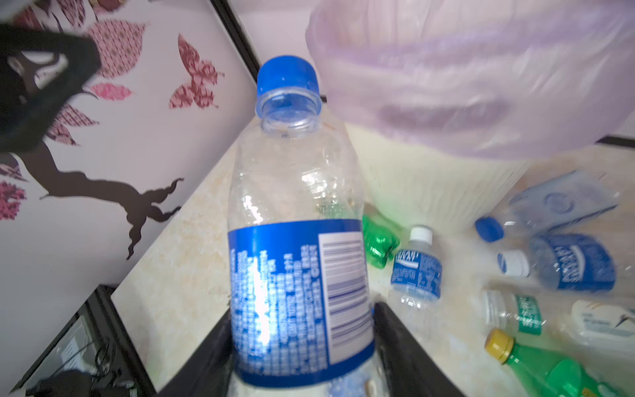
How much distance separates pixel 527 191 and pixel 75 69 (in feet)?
1.551

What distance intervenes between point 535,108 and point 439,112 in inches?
1.91

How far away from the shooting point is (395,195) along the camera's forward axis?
302mm

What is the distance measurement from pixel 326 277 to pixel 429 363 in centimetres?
3.4

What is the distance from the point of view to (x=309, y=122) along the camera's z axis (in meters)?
0.090

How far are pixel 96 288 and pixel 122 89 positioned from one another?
0.480 meters

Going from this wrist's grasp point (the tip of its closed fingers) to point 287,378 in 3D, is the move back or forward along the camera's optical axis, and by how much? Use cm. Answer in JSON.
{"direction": "back", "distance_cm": 3.4}

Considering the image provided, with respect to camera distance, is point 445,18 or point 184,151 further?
point 184,151

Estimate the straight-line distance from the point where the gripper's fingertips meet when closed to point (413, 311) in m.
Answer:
0.304

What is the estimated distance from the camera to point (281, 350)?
2.43 inches

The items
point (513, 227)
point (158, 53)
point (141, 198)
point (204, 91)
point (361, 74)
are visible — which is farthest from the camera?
point (204, 91)

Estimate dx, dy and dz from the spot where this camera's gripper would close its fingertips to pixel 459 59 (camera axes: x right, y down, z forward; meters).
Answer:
(0.087, -0.119, 0.031)

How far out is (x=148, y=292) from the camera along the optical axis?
0.516m

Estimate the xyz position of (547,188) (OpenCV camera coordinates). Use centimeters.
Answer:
(32.2, 0.0, 29.9)

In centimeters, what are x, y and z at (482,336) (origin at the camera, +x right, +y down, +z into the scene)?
(22.7, 18.0, 28.9)

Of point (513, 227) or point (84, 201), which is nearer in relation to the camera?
point (513, 227)

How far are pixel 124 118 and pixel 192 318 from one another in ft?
1.507

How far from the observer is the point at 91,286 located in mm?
578

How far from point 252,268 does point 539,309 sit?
1.154 ft

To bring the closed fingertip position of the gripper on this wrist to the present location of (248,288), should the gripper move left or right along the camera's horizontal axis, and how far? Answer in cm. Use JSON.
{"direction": "left", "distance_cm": 1.7}

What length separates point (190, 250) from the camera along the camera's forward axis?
0.538 meters

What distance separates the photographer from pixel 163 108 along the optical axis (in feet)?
1.927

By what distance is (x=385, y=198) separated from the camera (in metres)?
0.334

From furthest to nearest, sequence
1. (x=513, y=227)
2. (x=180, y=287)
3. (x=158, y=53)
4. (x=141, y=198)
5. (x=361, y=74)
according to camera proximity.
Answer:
(x=141, y=198)
(x=158, y=53)
(x=180, y=287)
(x=513, y=227)
(x=361, y=74)

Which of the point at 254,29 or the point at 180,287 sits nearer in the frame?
the point at 180,287

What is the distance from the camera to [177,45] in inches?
22.47

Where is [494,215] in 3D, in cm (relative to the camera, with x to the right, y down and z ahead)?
(27.5, 3.7, 32.7)
